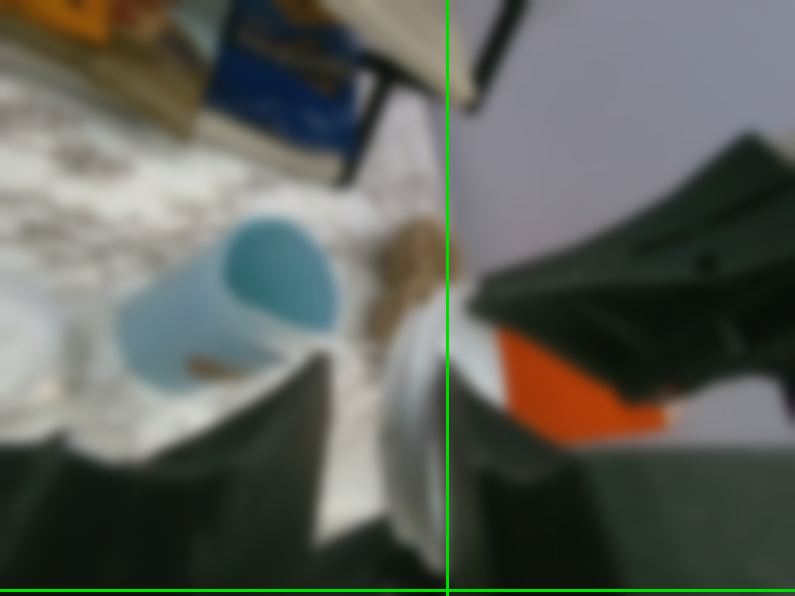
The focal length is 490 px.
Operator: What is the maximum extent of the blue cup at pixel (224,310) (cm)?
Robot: About 18.5 centimetres, I think.
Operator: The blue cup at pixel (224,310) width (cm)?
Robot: 9.5 centimetres, roughly.
